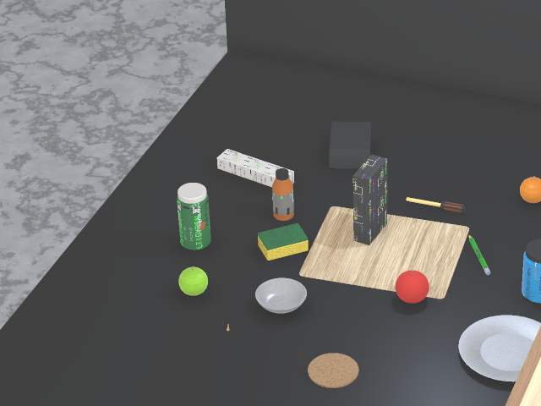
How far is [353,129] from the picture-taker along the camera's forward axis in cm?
421.1

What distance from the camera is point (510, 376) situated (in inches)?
139.32

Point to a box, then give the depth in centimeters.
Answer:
(370, 200), 386.0 centimeters

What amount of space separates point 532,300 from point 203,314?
2.291 feet

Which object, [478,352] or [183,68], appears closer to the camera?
[478,352]

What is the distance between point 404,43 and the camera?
443.1cm

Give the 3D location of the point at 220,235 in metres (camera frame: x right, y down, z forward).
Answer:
(-0.113, 0.073, 3.977)

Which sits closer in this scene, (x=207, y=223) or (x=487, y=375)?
(x=487, y=375)

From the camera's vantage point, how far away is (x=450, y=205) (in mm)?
4009

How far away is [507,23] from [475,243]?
657mm

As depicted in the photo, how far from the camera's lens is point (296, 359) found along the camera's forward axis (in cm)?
362.2

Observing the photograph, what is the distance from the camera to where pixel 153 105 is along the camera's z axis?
5.596 m

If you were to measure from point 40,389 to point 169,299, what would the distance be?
37.6cm

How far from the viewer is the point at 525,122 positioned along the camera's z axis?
14.138 ft

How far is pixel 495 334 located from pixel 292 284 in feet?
1.474

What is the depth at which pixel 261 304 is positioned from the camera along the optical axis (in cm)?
372.3

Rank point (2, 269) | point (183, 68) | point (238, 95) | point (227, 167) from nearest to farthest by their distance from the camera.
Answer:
point (227, 167), point (238, 95), point (2, 269), point (183, 68)

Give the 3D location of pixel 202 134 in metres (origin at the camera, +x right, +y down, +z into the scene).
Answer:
(-0.166, -0.166, 4.313)
